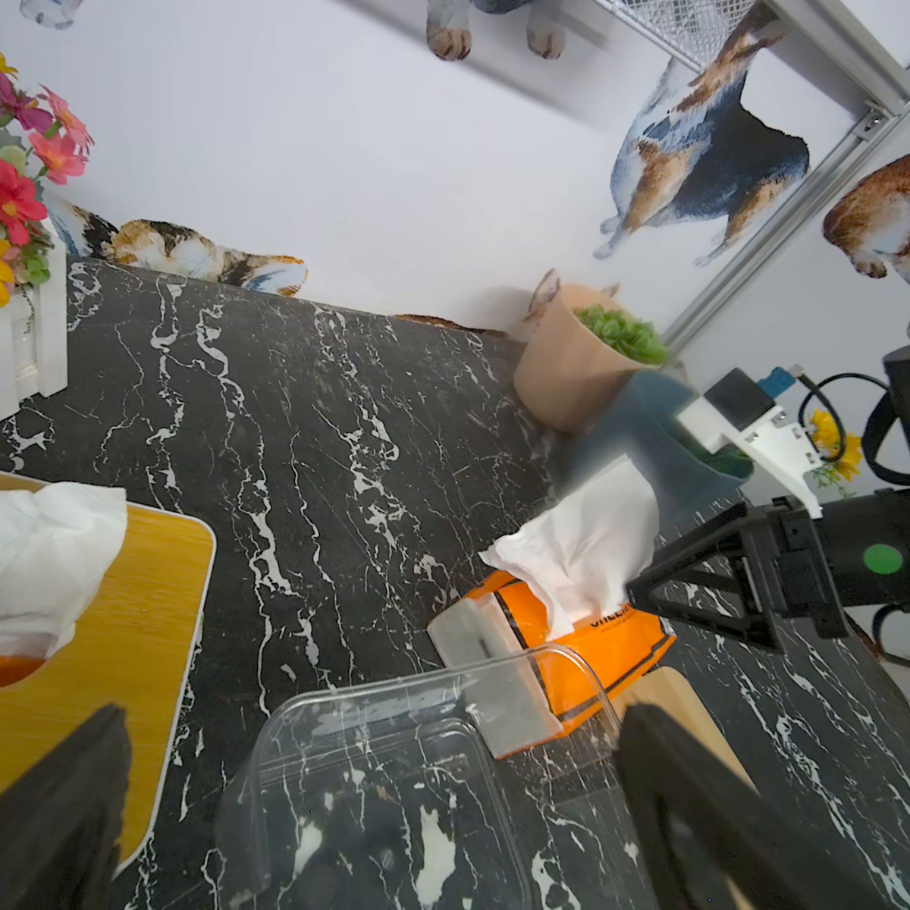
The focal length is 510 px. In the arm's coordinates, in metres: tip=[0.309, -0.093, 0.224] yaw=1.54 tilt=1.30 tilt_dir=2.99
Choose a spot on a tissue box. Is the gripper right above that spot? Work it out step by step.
Tissue box: at (497, 620)
Where the gripper would land: (191, 892)
Gap right in the image ≈ 0.150 m
Gap up in the image ≈ 0.130 m
Image right, in the arm's axes = (cos(yaw), sin(yaw)) = (cos(1.54), sin(1.54)) = (0.031, 1.000)
Image up, in the arm's axes = (-sin(yaw), cos(yaw)) = (-1.000, 0.031)
Move = gap right · image right + gap up · image up = 0.150 · (0.031, 1.000) + 0.130 · (-1.000, 0.031) = (-0.125, 0.154) m
New position = tip + move = (0.309, -0.093) + (-0.125, 0.154) = (0.184, 0.061) m
Length of the move = √((-0.125)² + 0.154²) = 0.198 m
Lined up (within 0.02 m)? 0.198 ≥ 0.02, so no
